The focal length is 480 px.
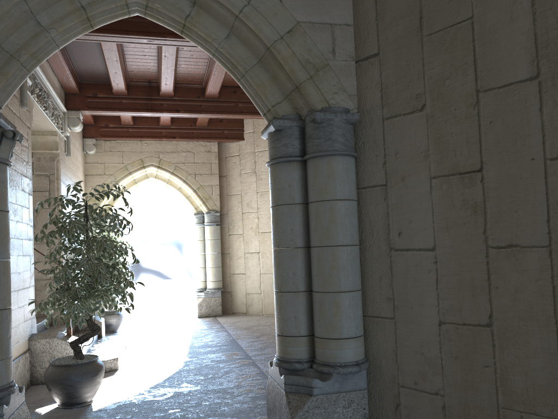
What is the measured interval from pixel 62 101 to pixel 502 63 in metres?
5.41

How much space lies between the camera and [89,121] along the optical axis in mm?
7442

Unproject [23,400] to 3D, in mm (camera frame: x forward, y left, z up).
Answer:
(2441, 1294, -852)

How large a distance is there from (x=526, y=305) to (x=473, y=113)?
0.85 meters

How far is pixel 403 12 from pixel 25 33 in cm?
183

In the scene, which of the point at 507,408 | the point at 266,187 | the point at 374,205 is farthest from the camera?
the point at 266,187

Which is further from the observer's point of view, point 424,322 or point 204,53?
point 204,53

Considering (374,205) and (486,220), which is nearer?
(486,220)

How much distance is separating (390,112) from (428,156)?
1.07ft

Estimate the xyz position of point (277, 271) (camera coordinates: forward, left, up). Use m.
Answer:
(2.60, 0.01, -0.21)

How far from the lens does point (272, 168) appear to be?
8.61 ft

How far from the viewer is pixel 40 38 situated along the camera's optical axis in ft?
7.58

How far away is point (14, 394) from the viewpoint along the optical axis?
231 cm

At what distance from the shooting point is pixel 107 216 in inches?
135

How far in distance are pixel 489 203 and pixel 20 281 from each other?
355 centimetres

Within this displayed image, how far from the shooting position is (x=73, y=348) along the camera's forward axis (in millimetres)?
3524

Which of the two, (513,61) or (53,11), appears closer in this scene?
(513,61)

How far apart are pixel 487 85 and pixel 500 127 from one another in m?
0.20

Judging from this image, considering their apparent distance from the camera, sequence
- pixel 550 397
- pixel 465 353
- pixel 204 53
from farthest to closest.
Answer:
pixel 204 53, pixel 465 353, pixel 550 397

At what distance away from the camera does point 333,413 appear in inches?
93.7

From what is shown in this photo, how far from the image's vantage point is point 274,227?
262cm

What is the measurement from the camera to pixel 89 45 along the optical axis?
515 centimetres

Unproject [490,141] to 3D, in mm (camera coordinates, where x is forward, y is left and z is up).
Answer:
(2077, -911, 389)
